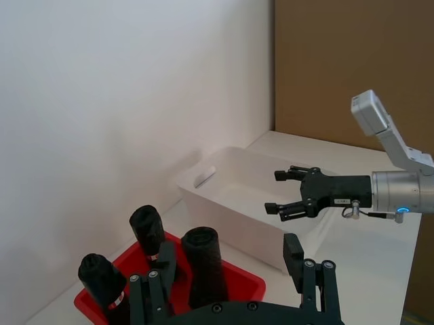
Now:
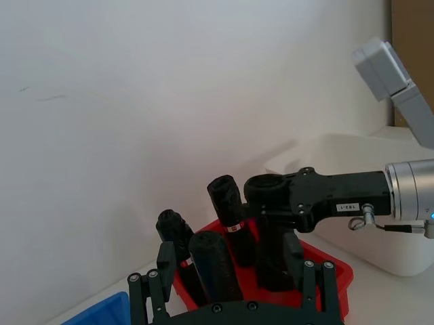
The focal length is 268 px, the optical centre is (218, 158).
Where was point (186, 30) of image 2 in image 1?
[92, 42]
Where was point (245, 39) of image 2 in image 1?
[155, 54]
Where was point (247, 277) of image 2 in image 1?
[170, 297]
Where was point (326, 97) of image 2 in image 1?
[225, 109]
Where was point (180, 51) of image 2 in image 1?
[85, 65]
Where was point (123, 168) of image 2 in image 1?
[16, 204]
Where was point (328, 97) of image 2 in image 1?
[226, 108]
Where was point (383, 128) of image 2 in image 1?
[267, 133]
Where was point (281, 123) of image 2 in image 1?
[187, 135]
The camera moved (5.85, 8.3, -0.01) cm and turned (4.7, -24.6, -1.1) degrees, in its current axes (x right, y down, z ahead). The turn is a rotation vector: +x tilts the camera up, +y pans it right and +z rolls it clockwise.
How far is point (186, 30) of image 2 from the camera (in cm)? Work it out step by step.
Same point in image 1: (92, 42)
Lens distortion: small
With the camera's turn undone = (92, 42) rotated by (-4.7, 24.6, 1.1) degrees = (219, 76)
Disparity in y = 76 − 30 = 46 px
Pixels from centre = 76 − 158 = -82 px
Depth = (focal length × move down − pixels from centre × move ahead) ÷ disparity = (268 × 8.3 − (-82) × (-0.01)) ÷ 46 = (2224.4 − 0.82) ÷ 46 = 2223.58 ÷ 46 = 48.3 cm
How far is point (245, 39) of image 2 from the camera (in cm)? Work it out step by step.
Same point in image 1: (155, 54)
Lens distortion: small
With the camera's turn undone = (155, 54) rotated by (-4.7, 24.6, 1.1) degrees = (274, 79)
Disparity in y = 79 − 39 = 40 px
Pixels from centre = 79 − 158 = -79 px
Depth = (focal length × move down − pixels from centre × move ahead) ÷ disparity = (268 × 8.3 − (-79) × (-0.01)) ÷ 40 = (2224.4 − 0.79) ÷ 40 = 2223.61 ÷ 40 = 55.6 cm
